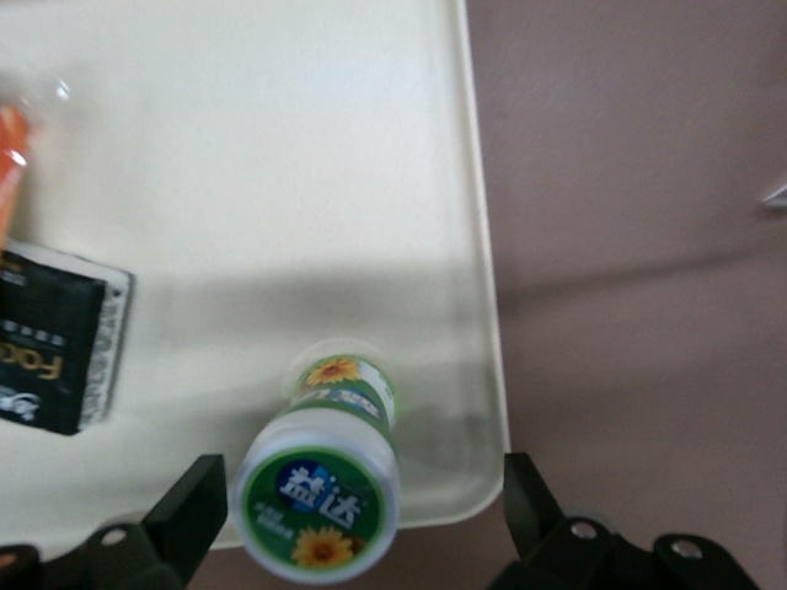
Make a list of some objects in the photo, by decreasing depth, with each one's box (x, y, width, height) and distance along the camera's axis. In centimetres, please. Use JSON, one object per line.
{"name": "white plastic tray", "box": [0, 0, 508, 554], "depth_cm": 21.0}
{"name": "black snack packet", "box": [0, 240, 132, 195], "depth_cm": 19.5}
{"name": "green white gum bottle", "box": [232, 340, 168, 245], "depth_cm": 14.4}

